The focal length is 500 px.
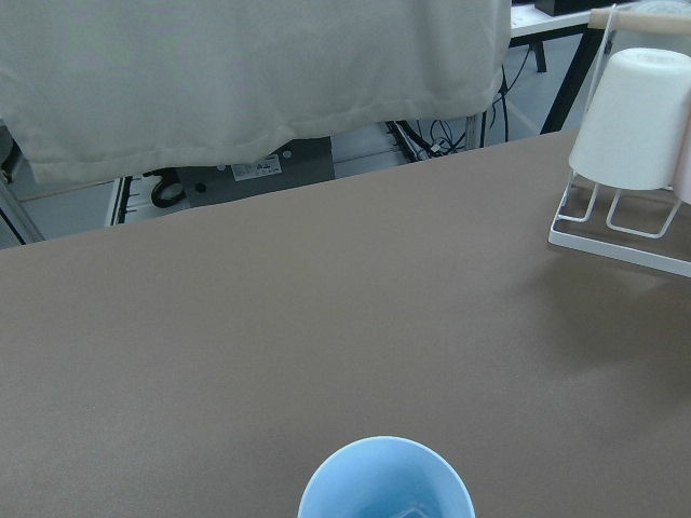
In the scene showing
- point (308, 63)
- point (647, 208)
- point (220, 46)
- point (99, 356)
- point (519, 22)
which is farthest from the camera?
point (519, 22)

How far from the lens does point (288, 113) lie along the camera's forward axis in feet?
3.64

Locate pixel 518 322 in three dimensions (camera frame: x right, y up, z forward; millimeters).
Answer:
(133, -46, 388)

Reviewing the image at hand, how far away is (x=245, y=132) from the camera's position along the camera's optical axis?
1105 mm

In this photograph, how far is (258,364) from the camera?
38.7 cm

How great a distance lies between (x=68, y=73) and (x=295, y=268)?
2.582 feet

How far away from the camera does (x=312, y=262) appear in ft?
1.52

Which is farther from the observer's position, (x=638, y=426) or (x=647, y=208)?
(x=647, y=208)

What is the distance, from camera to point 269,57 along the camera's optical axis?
1.02 m

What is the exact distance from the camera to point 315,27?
39.65 inches

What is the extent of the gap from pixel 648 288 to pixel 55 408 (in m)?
0.47

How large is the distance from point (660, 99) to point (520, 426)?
23.3 cm

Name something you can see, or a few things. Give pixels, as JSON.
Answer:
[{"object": "ice", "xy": [412, 514]}]

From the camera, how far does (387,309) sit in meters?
0.41

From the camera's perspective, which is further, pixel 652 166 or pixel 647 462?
pixel 652 166

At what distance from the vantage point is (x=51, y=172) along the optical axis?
3.543 feet

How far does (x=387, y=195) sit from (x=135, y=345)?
28.1 centimetres

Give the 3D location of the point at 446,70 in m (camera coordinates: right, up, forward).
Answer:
(0.217, 0.415, 1.089)
